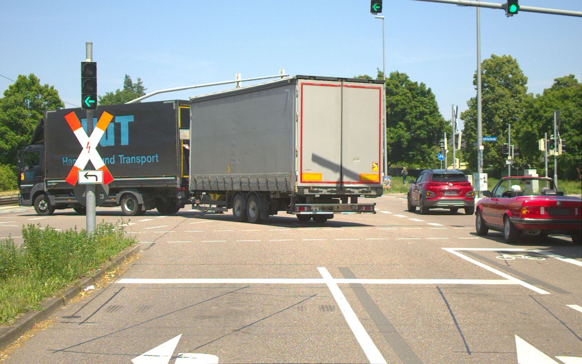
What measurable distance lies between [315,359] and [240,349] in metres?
0.77

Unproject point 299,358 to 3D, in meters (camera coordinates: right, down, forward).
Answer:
(0.08, 1.43, 8.28)

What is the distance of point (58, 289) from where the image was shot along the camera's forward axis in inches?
446

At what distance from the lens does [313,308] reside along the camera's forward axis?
36.6 ft

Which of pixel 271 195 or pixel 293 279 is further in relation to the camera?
pixel 271 195

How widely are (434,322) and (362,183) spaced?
52.1ft

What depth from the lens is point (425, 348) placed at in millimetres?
8859

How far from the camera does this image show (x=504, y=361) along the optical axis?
8247 millimetres

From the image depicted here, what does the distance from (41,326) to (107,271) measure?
13.6 feet

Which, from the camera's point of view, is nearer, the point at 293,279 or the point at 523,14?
the point at 293,279

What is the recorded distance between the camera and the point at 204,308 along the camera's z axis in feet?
36.4

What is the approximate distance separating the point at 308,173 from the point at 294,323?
606 inches

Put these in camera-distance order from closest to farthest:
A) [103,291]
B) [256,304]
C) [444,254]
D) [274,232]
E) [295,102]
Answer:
[256,304] → [103,291] → [444,254] → [274,232] → [295,102]

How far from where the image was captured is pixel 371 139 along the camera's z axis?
26272 mm

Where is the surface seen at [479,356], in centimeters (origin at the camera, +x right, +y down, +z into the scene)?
(156, 144, 847)

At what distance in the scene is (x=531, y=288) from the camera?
1324cm

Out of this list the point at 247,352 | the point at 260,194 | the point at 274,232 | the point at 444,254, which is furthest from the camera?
the point at 260,194

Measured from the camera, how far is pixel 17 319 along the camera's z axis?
30.7 ft

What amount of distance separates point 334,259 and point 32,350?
8.79m

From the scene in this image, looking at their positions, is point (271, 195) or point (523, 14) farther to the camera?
point (271, 195)

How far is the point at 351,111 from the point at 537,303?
14580mm

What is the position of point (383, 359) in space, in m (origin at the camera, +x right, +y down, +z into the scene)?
(0.75, 1.43, 8.28)

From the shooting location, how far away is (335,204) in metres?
26.1
